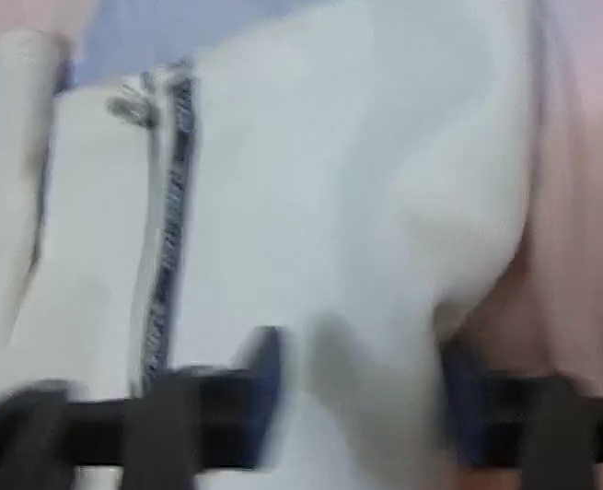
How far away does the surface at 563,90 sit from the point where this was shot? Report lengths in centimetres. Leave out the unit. 16.2
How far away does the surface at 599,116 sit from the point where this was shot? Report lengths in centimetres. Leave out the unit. 15.5
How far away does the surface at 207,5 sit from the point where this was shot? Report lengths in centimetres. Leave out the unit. 27.5
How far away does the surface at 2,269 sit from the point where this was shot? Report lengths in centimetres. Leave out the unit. 29.7
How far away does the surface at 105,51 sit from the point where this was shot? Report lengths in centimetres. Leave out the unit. 32.1
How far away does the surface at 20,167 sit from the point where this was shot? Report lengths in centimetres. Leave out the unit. 31.6
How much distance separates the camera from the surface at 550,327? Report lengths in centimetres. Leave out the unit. 15.4
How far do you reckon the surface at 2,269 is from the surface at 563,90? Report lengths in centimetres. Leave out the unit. 25.1
